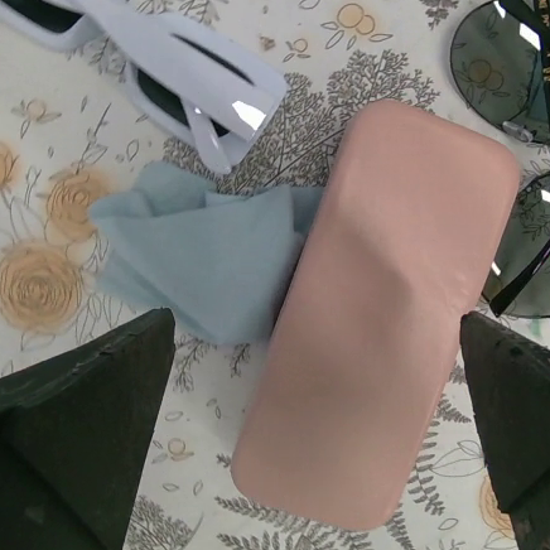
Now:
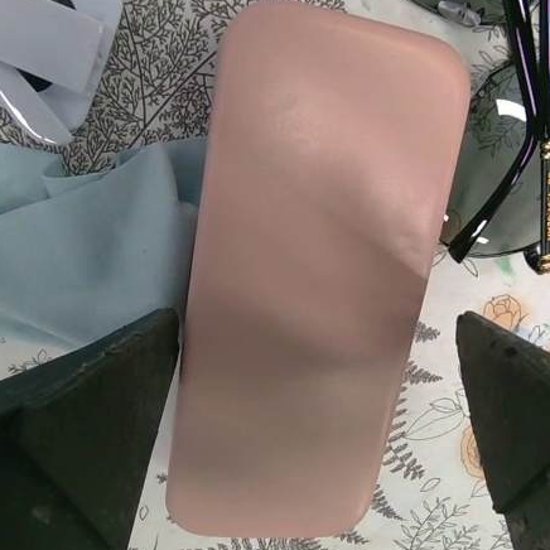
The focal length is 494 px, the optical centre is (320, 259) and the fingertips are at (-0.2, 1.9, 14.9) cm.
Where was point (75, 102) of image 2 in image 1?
[240, 147]
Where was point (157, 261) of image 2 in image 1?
[268, 269]
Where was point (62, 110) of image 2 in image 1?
[229, 151]
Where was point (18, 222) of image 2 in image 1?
[177, 221]
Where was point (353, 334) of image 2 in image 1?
[400, 357]
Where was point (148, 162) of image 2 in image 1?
[276, 196]
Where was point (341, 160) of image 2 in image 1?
[416, 215]
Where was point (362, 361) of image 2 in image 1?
[404, 382]
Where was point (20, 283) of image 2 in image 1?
[168, 264]
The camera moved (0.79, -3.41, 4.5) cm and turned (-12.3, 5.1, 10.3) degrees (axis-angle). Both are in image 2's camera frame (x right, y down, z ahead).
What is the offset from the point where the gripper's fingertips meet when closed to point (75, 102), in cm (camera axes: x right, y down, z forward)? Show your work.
In image 1: (240, 147)
Lens distortion: small
Corrected for the turn = (240, 147) rotated by (12.3, -5.1, -10.3) degrees = (156, 47)
Shift in x = 156 − 75 = 81 px
Pixels from centre = 156 − 320 = -164 px
Depth = (focal length × move right − pixels from centre × move ahead) / shift = (494 × 0.79 − (-164) × 4.5) / 81 = (390.26 − (-738)) / 81 = 1128.26 / 81 = 13.9 cm
Right of the camera ≈ -7.0 cm
Down from the camera ≈ -4.5 cm
Offset = (right, down, depth) − fingertips = (-7.0, -4.5, 13.9) − (-0.2, 1.9, 14.9) = (-6.8, -6.4, -1.0) cm
Between the fingers? no
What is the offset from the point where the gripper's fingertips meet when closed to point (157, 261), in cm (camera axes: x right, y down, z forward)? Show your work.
In image 1: (268, 269)
Lens distortion: small
Corrected for the turn = (268, 269) rotated by (12.3, -5.1, -10.3) degrees = (215, 175)
Shift in y = 175 − 261 = -86 px
Pixels from centre = 175 − 259 = -84 px
Depth = (focal length × move down − pixels from centre × move ahead) / shift = (494 × (-3.41) − (-84) × 4.5) / (-86) = (-1684.54 − (-378)) / (-86) = -1306.54 / (-86) = 15.2 cm
Right of the camera = (x − centre x) × depth / focal length = (157 − 320) × 15.2 / 494 = -5.0 cm
Down from the camera = (y − centre y) × depth / focal length = (261 − 259) × 15.2 / 494 = 0.1 cm
Offset = (right, down, depth) − fingertips = (-5.0, 0.1, 15.2) − (-0.2, 1.9, 14.9) = (-4.8, -1.8, 0.3) cm
Between the fingers? maybe
